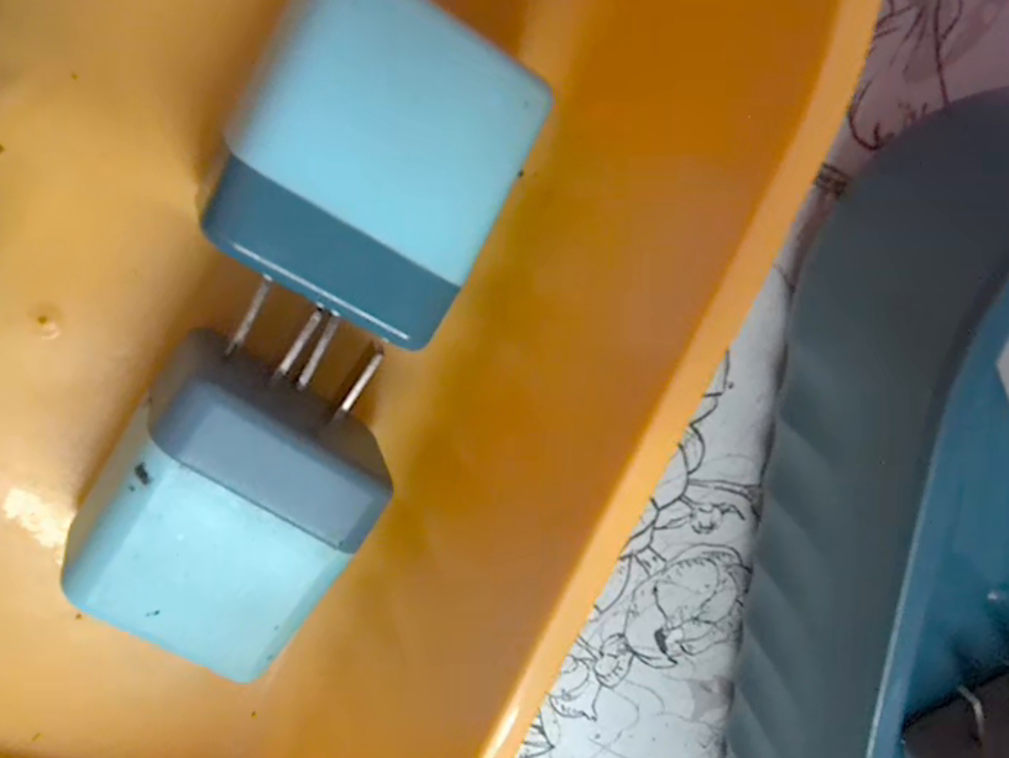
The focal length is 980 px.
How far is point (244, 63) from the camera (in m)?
0.165
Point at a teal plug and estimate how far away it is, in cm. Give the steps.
Location: (243, 489)
Edges: (145, 638), (312, 379)
Apparent size = sqrt((312 - 145)^2 + (638 - 379)^2) = 308 px
True size: about 5.1 cm
Distance = focal length * true size / apparent size = 980 * 5.1 / 308 = 16.2 cm
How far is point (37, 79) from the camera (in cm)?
15.9
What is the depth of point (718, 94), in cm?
13.7
